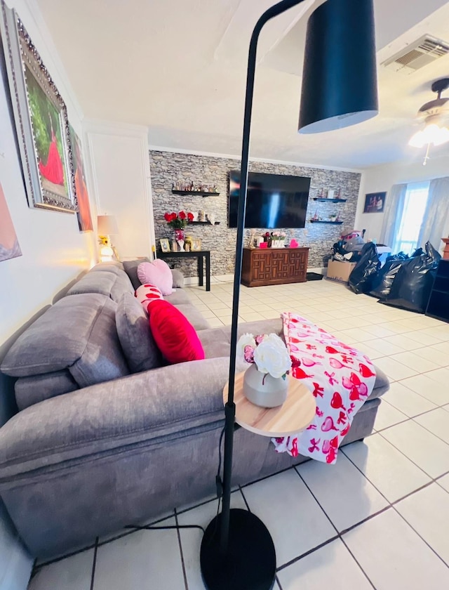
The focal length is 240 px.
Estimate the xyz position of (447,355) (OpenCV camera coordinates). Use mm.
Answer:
(2104, 567, 2266)

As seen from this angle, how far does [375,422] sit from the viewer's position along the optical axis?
1.52 metres

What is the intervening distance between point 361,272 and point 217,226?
2.76 m

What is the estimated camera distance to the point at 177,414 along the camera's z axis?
2.63 ft

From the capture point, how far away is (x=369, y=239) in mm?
5398

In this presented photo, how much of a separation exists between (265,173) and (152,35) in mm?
3368

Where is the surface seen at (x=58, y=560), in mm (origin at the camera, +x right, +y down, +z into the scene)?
(-596, 953, 861)

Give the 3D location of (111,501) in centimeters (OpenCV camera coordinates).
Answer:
(-39, 71, 83)

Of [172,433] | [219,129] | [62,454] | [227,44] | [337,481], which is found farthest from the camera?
[219,129]

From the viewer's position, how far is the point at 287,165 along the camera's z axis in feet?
15.8

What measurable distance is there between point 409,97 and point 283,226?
2802 mm

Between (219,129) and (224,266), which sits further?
(224,266)

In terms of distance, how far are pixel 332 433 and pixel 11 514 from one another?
119cm

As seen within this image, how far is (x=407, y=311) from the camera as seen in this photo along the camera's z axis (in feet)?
11.0

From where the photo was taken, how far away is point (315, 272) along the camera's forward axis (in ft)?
18.7

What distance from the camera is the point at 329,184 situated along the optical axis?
5.24m

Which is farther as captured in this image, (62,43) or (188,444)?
(62,43)

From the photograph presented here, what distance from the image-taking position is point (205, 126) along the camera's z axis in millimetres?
3025

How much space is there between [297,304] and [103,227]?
113 inches

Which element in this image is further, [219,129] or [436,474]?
[219,129]

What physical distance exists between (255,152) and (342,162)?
1879 millimetres

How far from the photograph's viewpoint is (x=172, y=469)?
88cm

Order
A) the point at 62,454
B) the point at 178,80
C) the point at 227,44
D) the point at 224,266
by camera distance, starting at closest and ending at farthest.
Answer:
the point at 62,454, the point at 227,44, the point at 178,80, the point at 224,266
